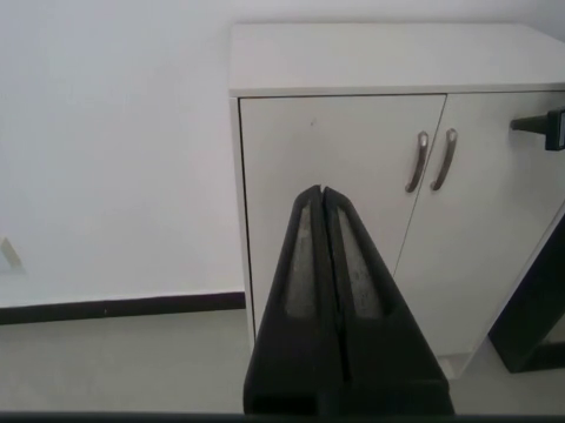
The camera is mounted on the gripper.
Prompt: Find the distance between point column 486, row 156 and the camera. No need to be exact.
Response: Around 501 mm.

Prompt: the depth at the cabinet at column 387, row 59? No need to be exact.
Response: Depth: 487 mm.

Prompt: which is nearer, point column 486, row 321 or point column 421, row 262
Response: Point column 421, row 262.

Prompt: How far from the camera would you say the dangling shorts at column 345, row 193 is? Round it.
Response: I can't see the dangling shorts here.

